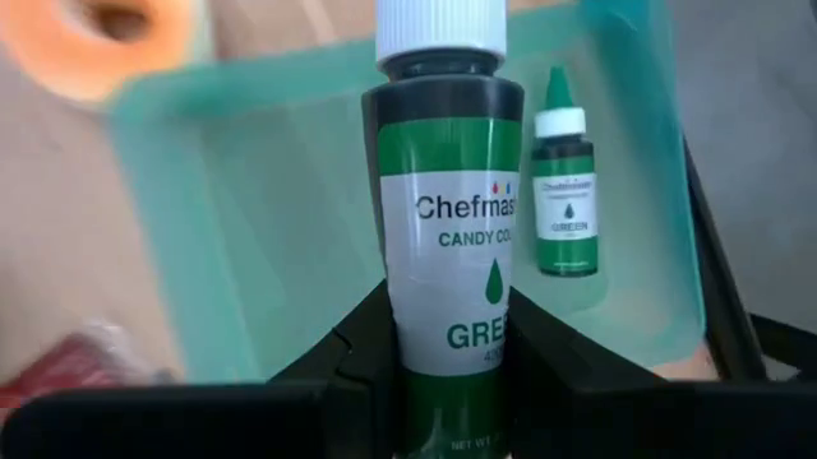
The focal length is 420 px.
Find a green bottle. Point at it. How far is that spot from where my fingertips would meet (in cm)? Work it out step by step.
Where the fingertips would meet: pixel (446, 298), depth ≈ 10.9 cm
Green bottle: pixel (563, 151), depth ≈ 22.6 cm
Ahead = object depth − fingertip depth = 22.6 − 10.9 = 11.7 cm
Right of the fingertips ≈ 7.6 cm
Down from the fingertips ≈ -6.1 cm
Straight-line distance = √(ahead² + right² + down²) = √(11.7² + 7.6² + (-6.1)²) = 15.2 cm
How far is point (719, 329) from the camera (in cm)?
27.0
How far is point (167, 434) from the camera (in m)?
0.035
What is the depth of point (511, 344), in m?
0.081
